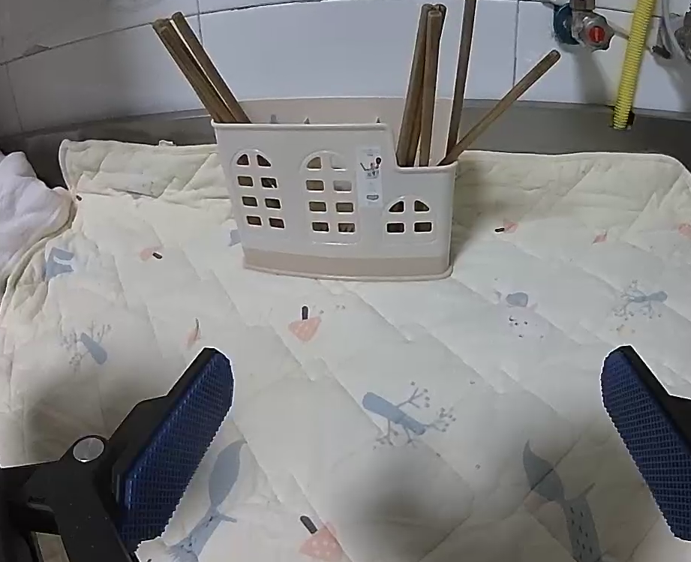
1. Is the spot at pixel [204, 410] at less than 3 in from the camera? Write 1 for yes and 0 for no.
0
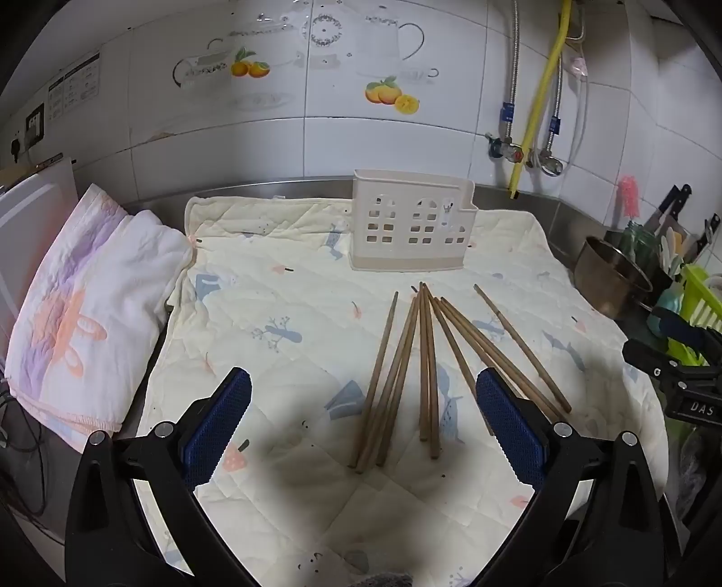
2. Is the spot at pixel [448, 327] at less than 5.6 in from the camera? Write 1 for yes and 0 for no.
0
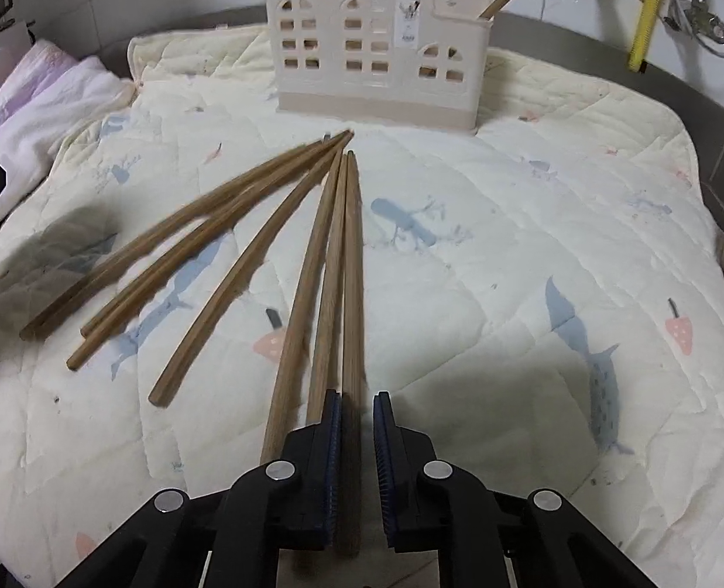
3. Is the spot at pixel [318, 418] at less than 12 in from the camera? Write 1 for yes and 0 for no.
1
